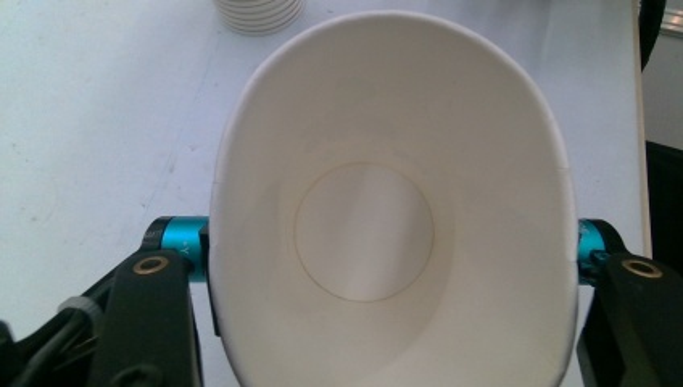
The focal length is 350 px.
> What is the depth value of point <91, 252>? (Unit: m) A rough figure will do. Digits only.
0.22
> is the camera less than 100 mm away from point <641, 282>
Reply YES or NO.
YES
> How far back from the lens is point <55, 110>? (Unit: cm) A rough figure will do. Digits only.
25
